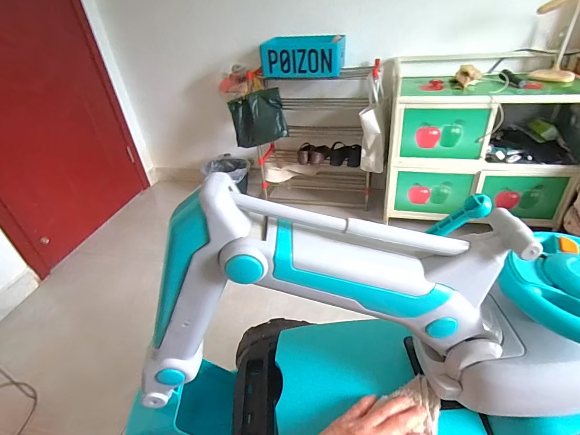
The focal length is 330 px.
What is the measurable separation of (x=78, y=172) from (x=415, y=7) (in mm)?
1758

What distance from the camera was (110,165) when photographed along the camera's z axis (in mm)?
1824

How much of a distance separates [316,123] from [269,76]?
349 mm

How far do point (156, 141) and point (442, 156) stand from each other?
1.585m

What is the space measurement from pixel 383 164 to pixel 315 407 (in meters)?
1.221

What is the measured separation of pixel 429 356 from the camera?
384 millimetres

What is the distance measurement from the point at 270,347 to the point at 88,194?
5.308 ft

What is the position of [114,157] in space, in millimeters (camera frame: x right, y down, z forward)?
(-951, -327, 1861)

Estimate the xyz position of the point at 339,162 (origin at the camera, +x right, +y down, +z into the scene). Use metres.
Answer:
(0.251, -0.277, 1.658)

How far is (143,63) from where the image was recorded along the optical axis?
1.873 meters

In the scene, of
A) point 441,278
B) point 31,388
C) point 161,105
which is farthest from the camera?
point 161,105

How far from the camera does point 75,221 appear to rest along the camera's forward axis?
5.457 ft

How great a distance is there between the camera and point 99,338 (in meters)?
1.269

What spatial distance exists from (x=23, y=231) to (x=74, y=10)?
106.4 cm

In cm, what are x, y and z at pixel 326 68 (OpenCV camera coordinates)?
(16.0, -64.2, 143.3)

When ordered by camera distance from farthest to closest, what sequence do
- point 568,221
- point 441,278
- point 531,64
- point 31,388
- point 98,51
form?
point 98,51 → point 531,64 → point 568,221 → point 31,388 → point 441,278

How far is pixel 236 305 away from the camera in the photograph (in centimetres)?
128.3

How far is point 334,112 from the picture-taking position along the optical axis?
1.713 meters

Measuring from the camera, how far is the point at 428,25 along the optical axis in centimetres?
142.1

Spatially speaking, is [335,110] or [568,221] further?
[335,110]

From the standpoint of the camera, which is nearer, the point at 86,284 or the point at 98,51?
the point at 86,284

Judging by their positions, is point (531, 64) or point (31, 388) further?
point (531, 64)

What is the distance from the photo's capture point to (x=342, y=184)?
1.756 m
